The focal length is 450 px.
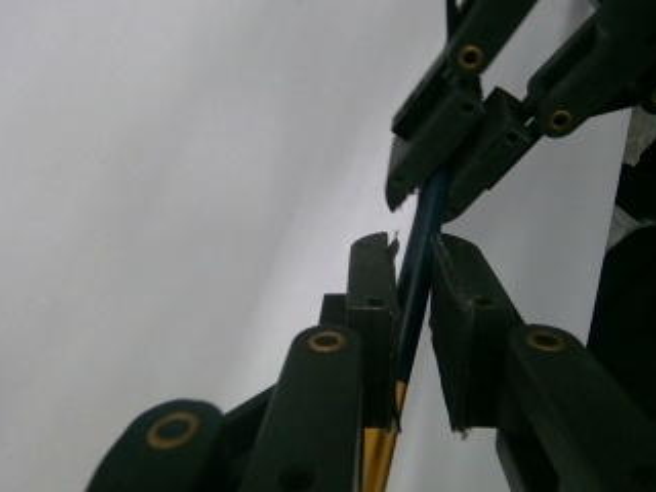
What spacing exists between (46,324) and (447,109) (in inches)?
6.97

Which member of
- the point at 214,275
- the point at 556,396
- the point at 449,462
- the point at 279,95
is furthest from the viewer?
the point at 279,95

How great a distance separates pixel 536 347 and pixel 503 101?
3.00 inches

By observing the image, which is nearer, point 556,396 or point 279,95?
point 556,396

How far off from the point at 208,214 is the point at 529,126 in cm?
13.9

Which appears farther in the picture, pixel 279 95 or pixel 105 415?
pixel 279 95

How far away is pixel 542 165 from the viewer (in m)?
0.21

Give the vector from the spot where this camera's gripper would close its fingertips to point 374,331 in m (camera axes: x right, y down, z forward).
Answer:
(-0.012, 0.006, -0.040)

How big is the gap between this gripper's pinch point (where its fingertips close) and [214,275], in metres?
0.11

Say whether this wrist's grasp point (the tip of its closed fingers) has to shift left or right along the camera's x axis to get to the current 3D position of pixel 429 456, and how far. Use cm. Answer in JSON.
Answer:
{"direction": "right", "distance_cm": 2.1}

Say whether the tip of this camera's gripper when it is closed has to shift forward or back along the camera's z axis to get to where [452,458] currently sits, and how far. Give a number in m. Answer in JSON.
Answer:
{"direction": "forward", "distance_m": 0.062}

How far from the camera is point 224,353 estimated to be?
18.5 cm

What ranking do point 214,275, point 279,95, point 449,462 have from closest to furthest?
point 449,462 < point 214,275 < point 279,95

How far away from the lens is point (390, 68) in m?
0.22

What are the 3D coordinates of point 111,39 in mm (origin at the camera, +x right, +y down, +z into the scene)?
(-105, -100, 225)

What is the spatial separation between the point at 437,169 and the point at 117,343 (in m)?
0.15

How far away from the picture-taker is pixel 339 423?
5.3 cm

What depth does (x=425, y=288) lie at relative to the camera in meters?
0.09

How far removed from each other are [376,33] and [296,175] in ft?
0.29

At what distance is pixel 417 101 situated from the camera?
0.384 feet

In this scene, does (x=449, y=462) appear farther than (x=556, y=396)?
Yes

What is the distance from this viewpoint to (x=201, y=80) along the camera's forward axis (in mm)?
219

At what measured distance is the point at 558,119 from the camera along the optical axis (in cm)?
10.5

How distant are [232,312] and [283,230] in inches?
1.62

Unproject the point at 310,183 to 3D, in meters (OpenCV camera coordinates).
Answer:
(-0.007, -0.029, 0.205)

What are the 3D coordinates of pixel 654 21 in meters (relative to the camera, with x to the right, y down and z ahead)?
(0.067, -0.046, 0.086)

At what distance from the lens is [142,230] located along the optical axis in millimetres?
199
